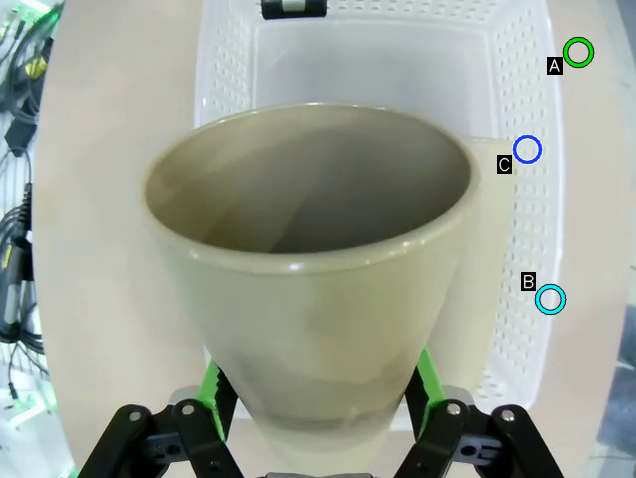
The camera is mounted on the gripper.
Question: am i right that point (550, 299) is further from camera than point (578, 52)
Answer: No.

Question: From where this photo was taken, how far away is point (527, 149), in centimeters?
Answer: 20.9 centimeters.

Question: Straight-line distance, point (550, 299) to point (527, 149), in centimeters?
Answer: 10.0 centimeters.

